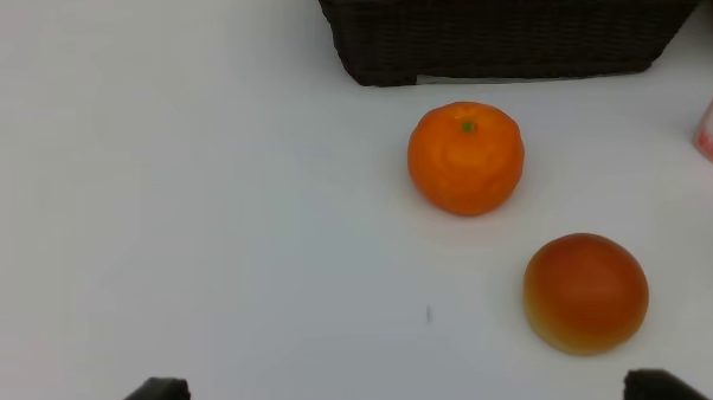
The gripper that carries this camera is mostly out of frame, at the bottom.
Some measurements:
Projected onto the approach axis, the distance from the fingertips to the brown basket @ (438,5) comes to 35.5 cm.
Along the gripper's pointing direction, the round fruit @ (464,147) lies ahead of the fingertips by 29.6 cm.
To reach the brown basket @ (438,5), the hand has to go right.
With the gripper as reference, the round fruit @ (464,147) sits to the right.
